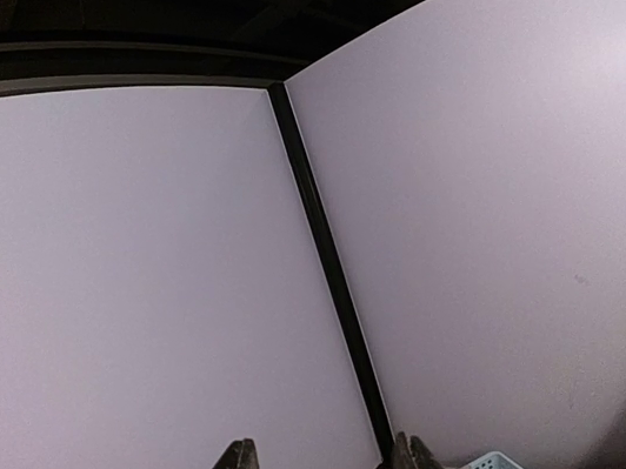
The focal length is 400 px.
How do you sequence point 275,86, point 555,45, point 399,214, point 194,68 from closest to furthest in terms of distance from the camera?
1. point 555,45
2. point 399,214
3. point 275,86
4. point 194,68

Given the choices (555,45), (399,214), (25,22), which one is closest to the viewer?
(555,45)

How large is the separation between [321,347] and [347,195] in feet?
1.072

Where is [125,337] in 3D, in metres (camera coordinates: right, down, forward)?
(-0.277, 0.151, 0.537)

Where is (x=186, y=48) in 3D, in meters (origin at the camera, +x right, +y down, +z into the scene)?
(-0.892, -1.312, 2.547)

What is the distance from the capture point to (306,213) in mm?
892

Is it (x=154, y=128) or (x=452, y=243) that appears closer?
(x=154, y=128)

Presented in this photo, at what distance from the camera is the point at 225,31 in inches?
111.44

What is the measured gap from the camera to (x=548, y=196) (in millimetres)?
588

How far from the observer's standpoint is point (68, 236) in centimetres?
50.3

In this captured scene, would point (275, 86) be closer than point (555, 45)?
No

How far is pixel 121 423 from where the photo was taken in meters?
0.496

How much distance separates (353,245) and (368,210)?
0.087 metres

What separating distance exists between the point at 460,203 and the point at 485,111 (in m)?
0.173

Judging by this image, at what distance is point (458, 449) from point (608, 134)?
0.728m

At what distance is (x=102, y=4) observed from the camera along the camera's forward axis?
2.078 m

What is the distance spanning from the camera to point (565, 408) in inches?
24.41

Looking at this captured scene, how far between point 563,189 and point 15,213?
0.824 meters

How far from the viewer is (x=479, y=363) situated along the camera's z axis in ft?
2.387

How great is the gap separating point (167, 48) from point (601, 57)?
263.4 centimetres

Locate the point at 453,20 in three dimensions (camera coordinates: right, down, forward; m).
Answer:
(0.246, -0.378, 0.613)

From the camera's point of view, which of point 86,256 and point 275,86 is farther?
point 275,86

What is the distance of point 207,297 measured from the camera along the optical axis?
26.03 inches
